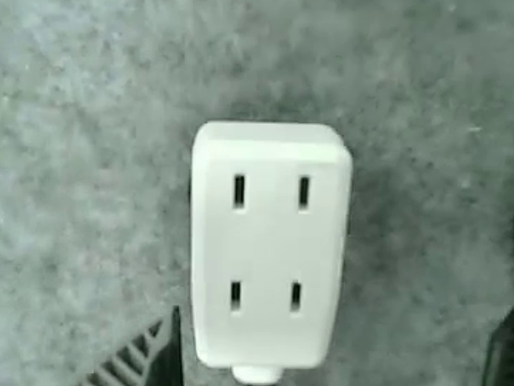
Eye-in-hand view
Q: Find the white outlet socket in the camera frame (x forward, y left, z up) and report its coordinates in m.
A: (0.108, -0.005, -0.007)
